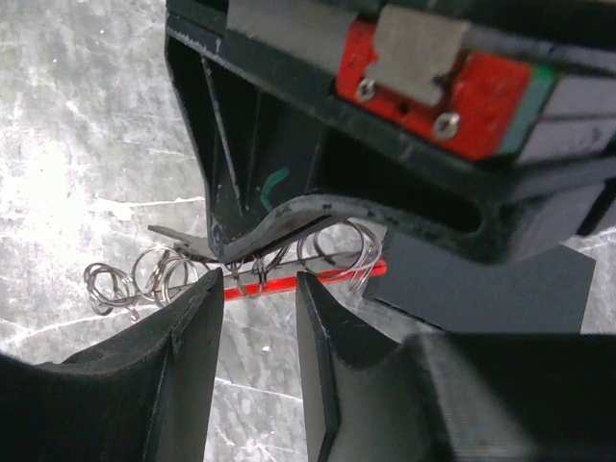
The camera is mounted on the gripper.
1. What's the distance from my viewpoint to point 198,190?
315 mm.
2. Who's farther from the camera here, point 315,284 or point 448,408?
Point 315,284.
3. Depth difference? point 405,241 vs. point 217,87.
216 mm.
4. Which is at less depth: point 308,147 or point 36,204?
Point 308,147.
